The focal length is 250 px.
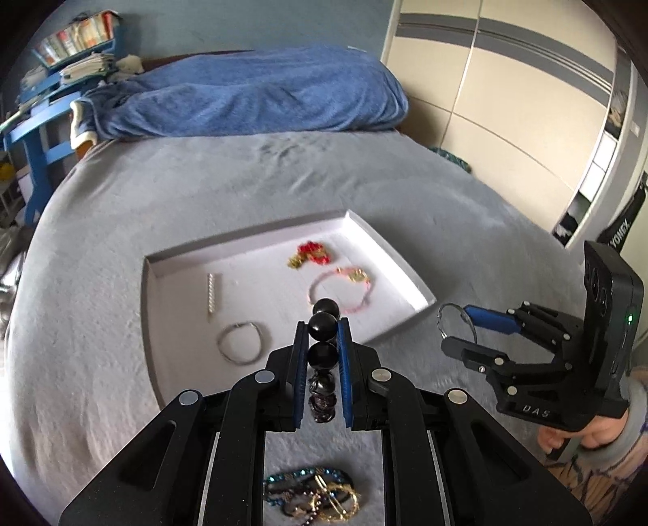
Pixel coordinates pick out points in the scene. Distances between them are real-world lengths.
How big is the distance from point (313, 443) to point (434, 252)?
33.5cm

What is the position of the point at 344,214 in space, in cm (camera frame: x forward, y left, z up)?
(36.2, -3.0, 7.9)

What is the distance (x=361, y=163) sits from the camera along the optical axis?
62.7 cm

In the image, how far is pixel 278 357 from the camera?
88 mm

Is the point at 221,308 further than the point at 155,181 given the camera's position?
No

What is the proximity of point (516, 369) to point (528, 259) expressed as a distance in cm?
46.4

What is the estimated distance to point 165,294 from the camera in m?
0.245

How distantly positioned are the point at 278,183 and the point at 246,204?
100mm

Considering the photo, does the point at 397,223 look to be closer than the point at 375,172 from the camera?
Yes

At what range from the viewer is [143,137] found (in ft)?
2.002

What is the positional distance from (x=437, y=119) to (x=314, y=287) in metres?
1.602

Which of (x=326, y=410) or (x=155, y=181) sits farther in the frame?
(x=155, y=181)

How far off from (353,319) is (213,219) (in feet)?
0.860

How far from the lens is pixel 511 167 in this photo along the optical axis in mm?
978

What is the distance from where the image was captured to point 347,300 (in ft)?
0.930

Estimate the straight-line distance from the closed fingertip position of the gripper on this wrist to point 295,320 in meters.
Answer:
0.130

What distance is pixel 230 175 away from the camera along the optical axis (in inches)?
18.48

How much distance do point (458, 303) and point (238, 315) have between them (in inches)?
11.18

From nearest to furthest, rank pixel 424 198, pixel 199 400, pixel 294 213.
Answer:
pixel 199 400 < pixel 294 213 < pixel 424 198

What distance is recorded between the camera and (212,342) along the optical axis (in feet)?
0.718

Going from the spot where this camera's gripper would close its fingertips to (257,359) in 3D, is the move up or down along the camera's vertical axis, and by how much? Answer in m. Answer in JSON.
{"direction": "down", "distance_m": 0.051}

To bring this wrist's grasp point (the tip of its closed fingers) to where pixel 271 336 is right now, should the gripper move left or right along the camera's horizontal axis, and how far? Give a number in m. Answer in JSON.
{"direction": "left", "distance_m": 0.052}

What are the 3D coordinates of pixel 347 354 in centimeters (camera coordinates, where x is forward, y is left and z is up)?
(8.9, -0.9, -3.2)

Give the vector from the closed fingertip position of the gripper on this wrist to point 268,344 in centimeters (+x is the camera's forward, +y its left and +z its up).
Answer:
(10.0, 5.4, -4.0)

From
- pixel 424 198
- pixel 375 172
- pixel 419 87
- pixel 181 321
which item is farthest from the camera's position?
pixel 419 87

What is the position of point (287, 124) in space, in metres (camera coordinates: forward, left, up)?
(0.805, 0.135, 0.526)

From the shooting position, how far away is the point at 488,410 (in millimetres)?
195
